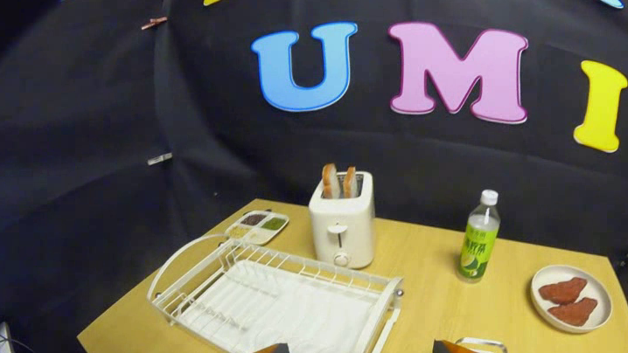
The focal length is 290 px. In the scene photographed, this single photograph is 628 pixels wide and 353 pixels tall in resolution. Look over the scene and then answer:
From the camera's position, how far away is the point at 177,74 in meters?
0.973

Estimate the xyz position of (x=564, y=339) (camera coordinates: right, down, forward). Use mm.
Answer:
(405, 282, 254)

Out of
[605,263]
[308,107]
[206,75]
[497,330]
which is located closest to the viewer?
[497,330]

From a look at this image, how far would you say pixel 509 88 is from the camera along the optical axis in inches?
21.34

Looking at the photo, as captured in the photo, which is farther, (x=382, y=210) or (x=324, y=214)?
(x=382, y=210)

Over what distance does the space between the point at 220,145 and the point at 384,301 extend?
0.883m

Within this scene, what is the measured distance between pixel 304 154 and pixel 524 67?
664 mm

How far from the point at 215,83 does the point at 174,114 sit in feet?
0.799

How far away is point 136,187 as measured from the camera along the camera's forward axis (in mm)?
913

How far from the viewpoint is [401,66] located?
25.48 inches

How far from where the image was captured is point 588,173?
0.492m

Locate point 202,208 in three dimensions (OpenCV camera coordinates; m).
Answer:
(-0.444, 0.123, 1.075)

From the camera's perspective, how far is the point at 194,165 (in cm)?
104.2

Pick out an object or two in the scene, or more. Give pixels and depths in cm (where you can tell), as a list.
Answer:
- wooden table (412,298): 44.2 cm
- small wire basket (483,347)
- white toaster (342,220): 51.0 cm
- white dish rack (275,309): 45.3 cm
- small divided dish (259,226): 75.8 cm
- green bottle (479,239): 41.9 cm

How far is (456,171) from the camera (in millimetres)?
673

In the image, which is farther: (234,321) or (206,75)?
(206,75)

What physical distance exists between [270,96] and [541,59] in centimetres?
74.4

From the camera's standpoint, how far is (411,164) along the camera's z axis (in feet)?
2.378
